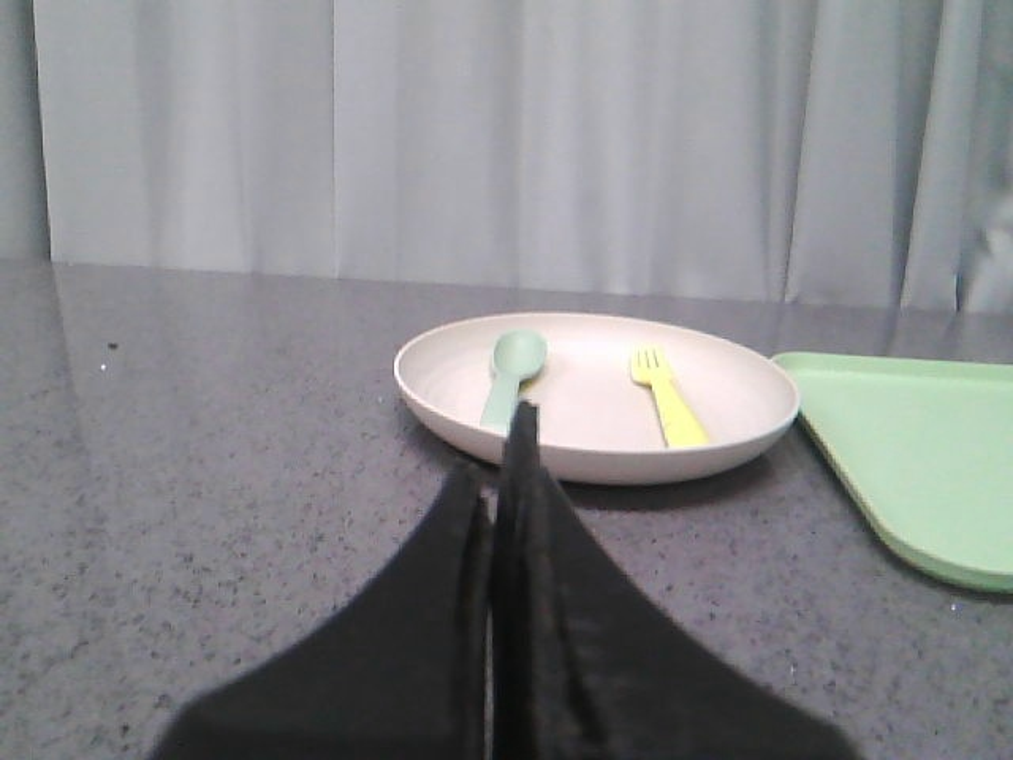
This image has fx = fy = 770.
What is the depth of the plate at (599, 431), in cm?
40.1
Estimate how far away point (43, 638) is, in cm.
25.8
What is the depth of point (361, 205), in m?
0.758
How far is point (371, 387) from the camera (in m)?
0.496
